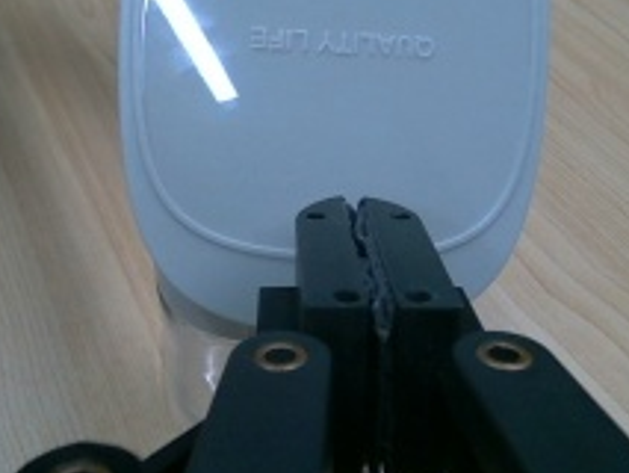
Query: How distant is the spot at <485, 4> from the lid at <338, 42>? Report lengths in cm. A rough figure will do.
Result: The segment joining the lid at <338, 42> and the spot at <485, 4> has a length of 3 cm.
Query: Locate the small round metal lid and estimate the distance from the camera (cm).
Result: I can't answer that: there isn't a small round metal lid in the photo.
